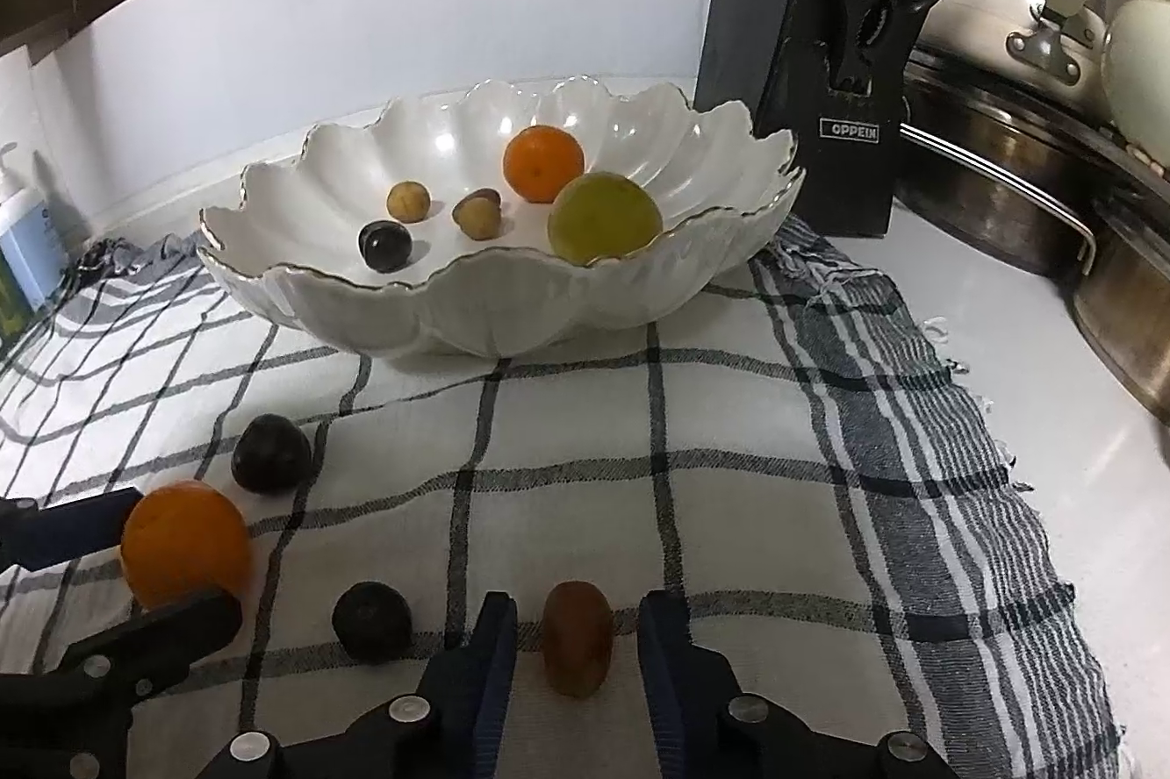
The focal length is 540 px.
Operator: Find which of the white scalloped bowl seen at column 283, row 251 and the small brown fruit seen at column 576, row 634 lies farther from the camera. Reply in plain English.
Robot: Farther: the white scalloped bowl
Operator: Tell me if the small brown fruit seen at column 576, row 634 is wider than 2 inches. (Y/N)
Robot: N
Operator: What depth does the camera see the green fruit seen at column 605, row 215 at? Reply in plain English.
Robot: Roughly 7.9 inches from the viewpoint.
